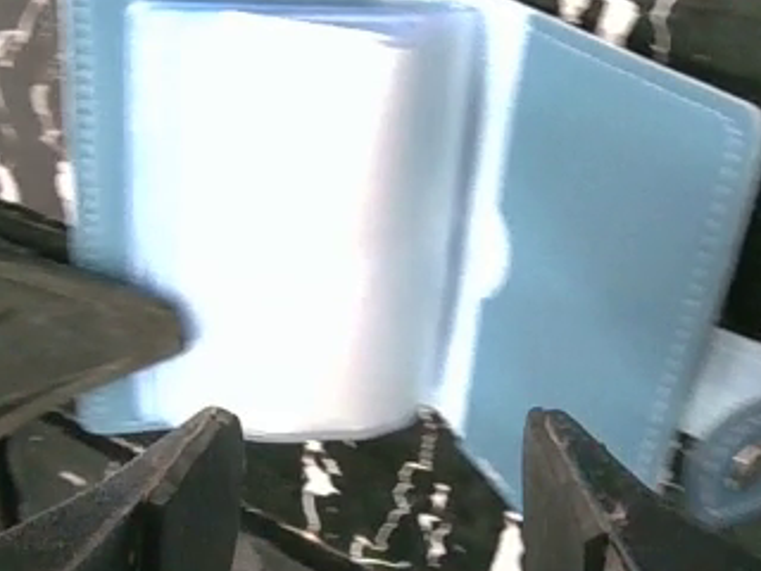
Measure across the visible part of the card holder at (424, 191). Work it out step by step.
Real size ≈ 12.4 cm
Opposite edges: (76, 199), (731, 268)
Apparent size = √((731 - 76)² + (268 - 199)²) = 659 px
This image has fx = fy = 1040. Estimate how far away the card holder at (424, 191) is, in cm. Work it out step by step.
Depth = focal length · real size / apparent size = 1040 · 12.4 / 659 = 19.6 cm
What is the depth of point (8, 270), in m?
0.196
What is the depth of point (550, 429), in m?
0.130
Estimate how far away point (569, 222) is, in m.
0.197
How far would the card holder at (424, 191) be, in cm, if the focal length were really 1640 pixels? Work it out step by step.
Depth = focal length · real size / apparent size = 1640 · 12.4 / 659 = 30.9 cm
